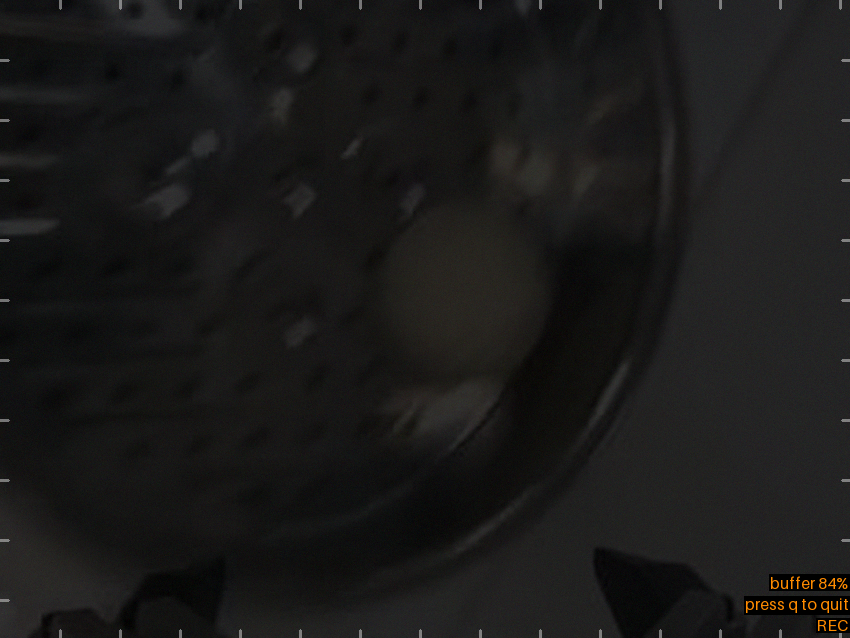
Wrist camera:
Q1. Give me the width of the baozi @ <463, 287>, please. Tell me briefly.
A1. The baozi @ <463, 287> is roughly 68 mm across.

